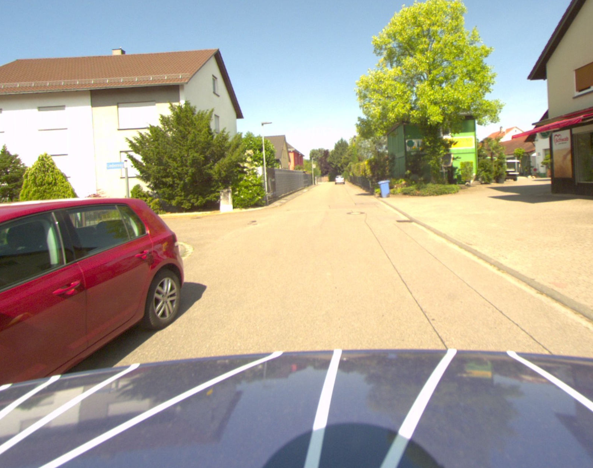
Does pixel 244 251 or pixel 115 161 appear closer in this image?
pixel 244 251

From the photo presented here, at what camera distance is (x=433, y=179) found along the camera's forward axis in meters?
20.6

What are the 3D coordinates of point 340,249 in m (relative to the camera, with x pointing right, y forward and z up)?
(1.10, 8.08, -0.33)

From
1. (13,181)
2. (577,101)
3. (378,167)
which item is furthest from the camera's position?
(378,167)

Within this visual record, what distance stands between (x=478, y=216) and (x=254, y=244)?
331 inches

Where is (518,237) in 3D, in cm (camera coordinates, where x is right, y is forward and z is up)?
(567, 807, -9)

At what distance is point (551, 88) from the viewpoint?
14611mm

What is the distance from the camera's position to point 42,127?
20410mm

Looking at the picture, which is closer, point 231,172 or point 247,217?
point 247,217

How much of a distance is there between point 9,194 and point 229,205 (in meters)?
11.2

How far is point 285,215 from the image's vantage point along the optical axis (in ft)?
50.8

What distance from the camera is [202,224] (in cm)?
1489

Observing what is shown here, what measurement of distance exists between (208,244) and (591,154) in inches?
645

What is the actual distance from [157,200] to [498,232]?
16243mm

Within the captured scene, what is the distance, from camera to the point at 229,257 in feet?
26.7

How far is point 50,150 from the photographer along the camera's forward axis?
2051 centimetres

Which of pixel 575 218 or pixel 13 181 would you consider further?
pixel 13 181

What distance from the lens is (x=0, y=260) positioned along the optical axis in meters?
2.69

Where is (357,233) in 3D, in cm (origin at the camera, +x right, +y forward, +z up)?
(187, 1010, 4)

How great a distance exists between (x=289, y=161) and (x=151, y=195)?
1260 inches

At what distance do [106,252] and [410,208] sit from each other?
14.7 metres

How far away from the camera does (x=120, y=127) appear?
19.9 metres

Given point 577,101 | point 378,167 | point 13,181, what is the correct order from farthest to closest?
point 378,167
point 13,181
point 577,101
